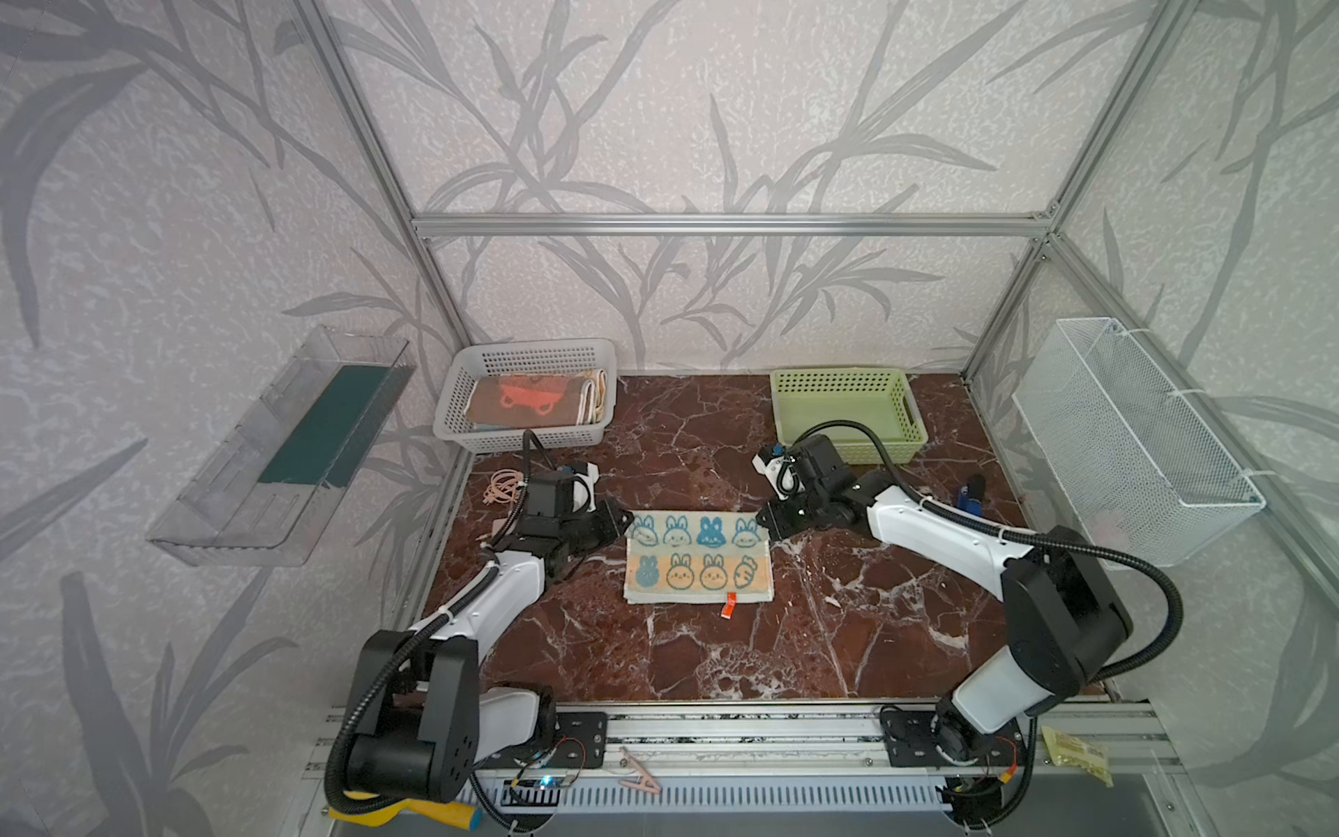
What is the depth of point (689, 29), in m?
0.76
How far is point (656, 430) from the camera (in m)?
1.14
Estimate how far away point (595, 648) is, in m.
0.85
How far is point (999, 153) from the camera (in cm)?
89.8
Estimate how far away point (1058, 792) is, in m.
0.72
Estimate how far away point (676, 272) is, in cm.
108.3
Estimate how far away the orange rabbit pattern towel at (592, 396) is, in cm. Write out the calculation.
Actual size ≈ 12.3 cm
Edge pixels: (590, 423), (595, 369)
Size in pixels = √((595 − 590)² + (423 − 369)²) = 54 px
Focal length ≈ 510 px
Depth = focal length × actual size / size in pixels = 510 × 12.3 / 54 = 116.2 cm
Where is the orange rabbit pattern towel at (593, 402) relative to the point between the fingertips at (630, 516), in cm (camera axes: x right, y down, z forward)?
-10.9, -20.8, 20.2
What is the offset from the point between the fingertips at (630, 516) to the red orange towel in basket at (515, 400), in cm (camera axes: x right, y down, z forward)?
-27.8, -21.1, 20.8
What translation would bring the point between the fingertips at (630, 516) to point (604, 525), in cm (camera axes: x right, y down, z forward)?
-2.7, -0.5, -10.0
